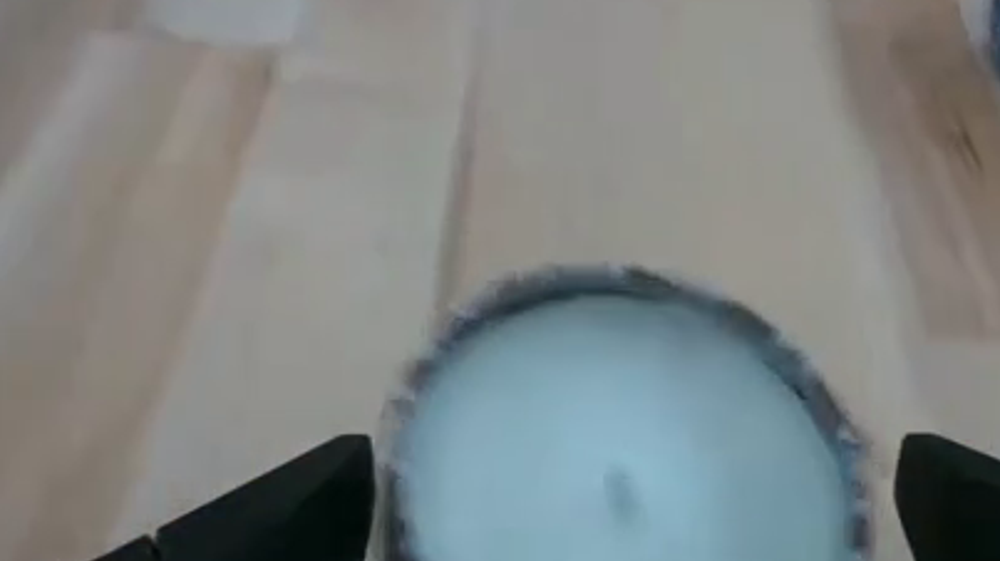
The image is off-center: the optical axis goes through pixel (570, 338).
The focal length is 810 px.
Query: State the position of the white tealight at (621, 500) relative to the fingertips of the gripper as x, y, z values in cm, with the camera axes being x right, y up, z backward.
Result: (-0.3, -0.1, 0.8)
